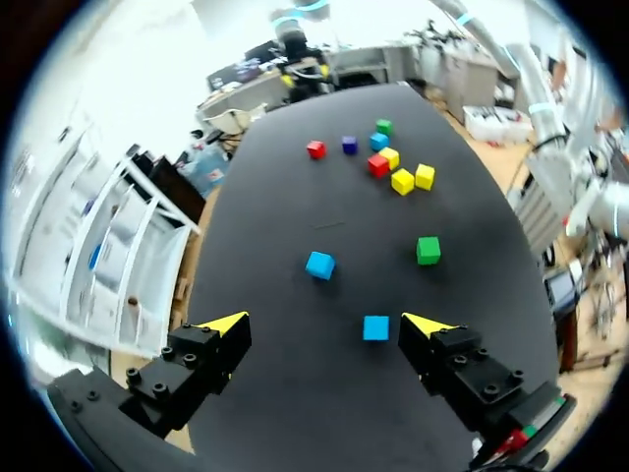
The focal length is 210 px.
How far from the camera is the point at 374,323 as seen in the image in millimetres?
240

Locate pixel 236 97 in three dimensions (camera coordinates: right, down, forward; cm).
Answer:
(-141.6, -230.0, 253.3)

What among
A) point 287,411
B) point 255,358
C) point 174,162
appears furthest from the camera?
point 174,162

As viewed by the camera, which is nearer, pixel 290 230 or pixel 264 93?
pixel 290 230

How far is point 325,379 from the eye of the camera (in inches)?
9.53

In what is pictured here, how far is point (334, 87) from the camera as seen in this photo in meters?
1.914

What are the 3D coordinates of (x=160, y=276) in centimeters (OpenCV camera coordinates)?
(-132.7, 29.5, 127.5)

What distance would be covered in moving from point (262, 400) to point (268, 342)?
102 mm

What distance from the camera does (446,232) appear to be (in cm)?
29.8

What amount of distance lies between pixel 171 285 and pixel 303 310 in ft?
4.729

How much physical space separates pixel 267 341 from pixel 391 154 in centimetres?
41.3

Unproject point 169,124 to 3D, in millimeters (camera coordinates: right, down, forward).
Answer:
(-1837, -1379, 1646)

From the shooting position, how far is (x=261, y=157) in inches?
22.06

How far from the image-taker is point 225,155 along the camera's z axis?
2.003 meters

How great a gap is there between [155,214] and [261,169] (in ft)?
5.527

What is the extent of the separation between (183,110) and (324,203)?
9.270 ft

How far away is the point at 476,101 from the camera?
125.7 cm

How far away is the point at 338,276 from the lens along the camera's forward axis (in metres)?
0.315

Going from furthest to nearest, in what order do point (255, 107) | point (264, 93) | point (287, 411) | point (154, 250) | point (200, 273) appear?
1. point (255, 107)
2. point (264, 93)
3. point (154, 250)
4. point (200, 273)
5. point (287, 411)

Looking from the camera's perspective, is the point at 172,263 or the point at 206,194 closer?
the point at 172,263

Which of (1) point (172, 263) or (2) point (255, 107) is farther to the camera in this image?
(2) point (255, 107)

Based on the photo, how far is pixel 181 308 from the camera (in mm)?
1240

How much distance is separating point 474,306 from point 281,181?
0.462 meters
